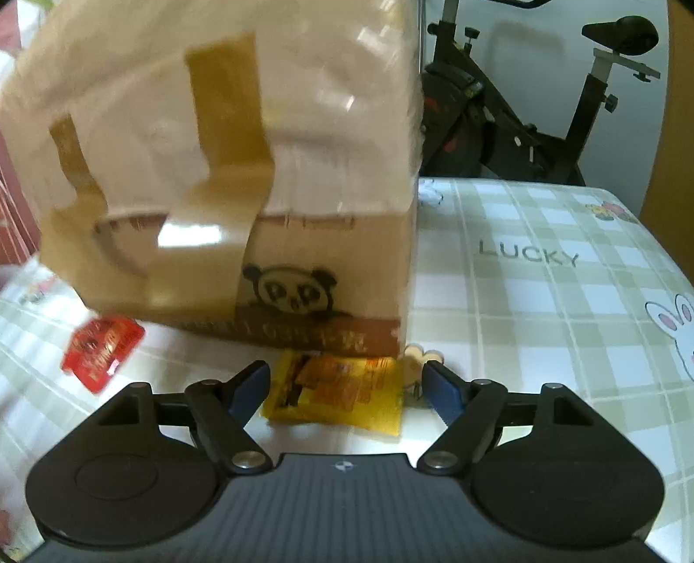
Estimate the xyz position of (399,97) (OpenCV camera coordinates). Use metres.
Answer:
(0.016, -0.056, 0.087)

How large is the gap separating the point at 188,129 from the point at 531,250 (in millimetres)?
248

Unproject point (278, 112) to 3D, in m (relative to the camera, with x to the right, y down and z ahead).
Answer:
(-0.022, -0.055, 0.095)

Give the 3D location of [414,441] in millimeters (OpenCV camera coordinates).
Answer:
(31, 74, 136)

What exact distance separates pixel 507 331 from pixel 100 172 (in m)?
0.24

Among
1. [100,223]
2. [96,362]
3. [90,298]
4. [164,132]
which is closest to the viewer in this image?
[164,132]

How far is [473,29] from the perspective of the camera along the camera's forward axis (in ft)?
2.53

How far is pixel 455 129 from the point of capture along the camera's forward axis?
105.4 centimetres

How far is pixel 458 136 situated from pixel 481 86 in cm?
22.5

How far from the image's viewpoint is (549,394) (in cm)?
7.5

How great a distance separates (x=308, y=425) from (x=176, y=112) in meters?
0.15

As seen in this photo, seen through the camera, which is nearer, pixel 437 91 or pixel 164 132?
pixel 164 132

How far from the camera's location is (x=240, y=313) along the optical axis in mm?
171

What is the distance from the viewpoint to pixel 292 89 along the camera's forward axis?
0.292 ft

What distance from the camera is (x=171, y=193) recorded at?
0.12 m

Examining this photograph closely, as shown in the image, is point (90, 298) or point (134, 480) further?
point (90, 298)

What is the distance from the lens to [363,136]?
96 mm

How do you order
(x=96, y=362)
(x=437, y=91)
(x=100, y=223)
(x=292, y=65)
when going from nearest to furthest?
(x=292, y=65) < (x=100, y=223) < (x=96, y=362) < (x=437, y=91)

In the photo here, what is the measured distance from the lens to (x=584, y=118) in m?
0.63

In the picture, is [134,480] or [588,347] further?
[588,347]

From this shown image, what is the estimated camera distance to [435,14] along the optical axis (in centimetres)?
107.4

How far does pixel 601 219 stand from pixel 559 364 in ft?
0.71
